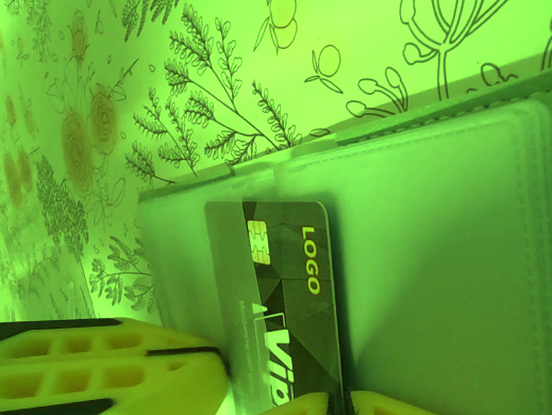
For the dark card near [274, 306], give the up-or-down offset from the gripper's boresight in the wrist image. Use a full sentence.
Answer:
The gripper's vertical error to the dark card near [274, 306], expressed in its own frame, is 0.015 m up.
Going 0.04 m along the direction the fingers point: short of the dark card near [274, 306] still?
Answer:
no
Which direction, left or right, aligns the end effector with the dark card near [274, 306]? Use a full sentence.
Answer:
In this image, the dark card near [274, 306] sits on the gripper's left.
